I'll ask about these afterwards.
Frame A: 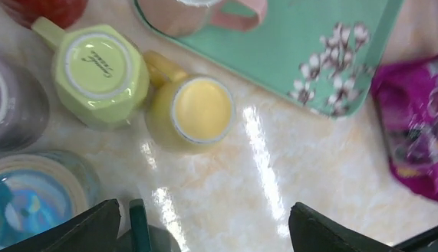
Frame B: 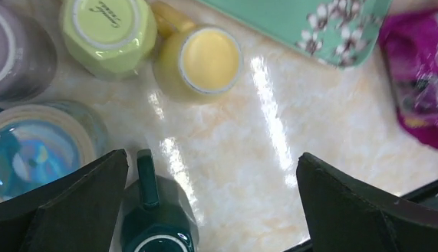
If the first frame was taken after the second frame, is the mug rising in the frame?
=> no
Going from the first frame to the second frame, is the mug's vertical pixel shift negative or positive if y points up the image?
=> positive
